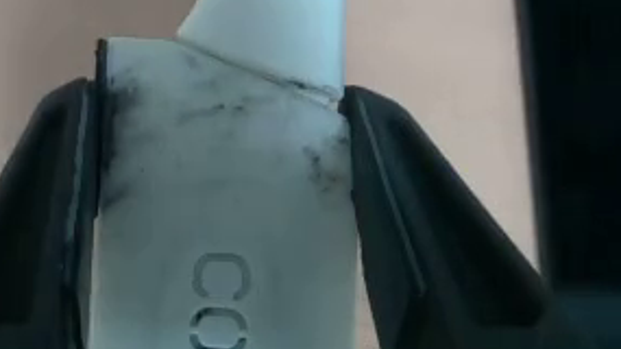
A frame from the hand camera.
The estimated distance from the surface at (582,241) to the surface at (606,302) is 2.0 centimeters.
The range from the camera to the surface at (563,232) is 25.5 centimeters.
The distance between the lens and the surface at (582,241) is 25.7 centimeters.
The surface at (585,243) and the surface at (563,232) sit about 0.8 centimeters from each other.
The depth of the surface at (606,302) is 25.5 centimeters.
The z-distance from the camera to the surface at (585,243) is 25.7 centimeters.
